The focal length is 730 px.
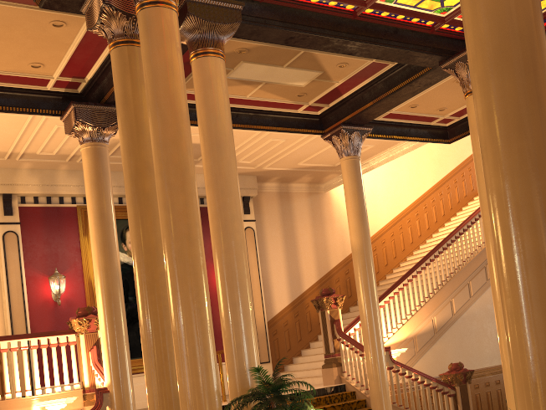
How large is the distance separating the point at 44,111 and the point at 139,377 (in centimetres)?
631

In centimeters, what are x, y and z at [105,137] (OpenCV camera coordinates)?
(-226, -89, 1067)

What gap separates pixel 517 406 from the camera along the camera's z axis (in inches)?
115

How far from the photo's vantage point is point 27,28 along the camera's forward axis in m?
9.02

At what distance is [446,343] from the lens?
14.4 metres

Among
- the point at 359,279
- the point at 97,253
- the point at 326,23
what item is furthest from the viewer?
the point at 359,279

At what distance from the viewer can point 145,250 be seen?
7.17 m

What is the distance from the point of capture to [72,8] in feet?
26.3

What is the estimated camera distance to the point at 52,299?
14630mm

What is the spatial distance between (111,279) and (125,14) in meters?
3.93

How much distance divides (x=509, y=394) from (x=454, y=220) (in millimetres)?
11007

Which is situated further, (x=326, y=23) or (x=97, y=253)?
(x=97, y=253)

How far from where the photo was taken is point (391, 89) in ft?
37.0

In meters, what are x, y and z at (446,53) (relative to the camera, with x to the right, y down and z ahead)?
(2.35, -2.07, 10.04)

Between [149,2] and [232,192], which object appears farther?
[232,192]

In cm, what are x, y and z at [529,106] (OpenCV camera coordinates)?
(107, -42, 301)

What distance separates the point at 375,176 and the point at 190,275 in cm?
1345

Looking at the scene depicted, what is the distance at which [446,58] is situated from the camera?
10119 millimetres

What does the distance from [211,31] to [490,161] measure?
5.42 metres

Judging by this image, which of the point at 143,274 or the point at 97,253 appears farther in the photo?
the point at 97,253

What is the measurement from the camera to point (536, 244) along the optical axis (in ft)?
9.50

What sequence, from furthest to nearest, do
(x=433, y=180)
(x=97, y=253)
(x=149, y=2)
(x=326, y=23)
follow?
(x=433, y=180)
(x=97, y=253)
(x=326, y=23)
(x=149, y=2)

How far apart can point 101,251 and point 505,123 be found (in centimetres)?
797
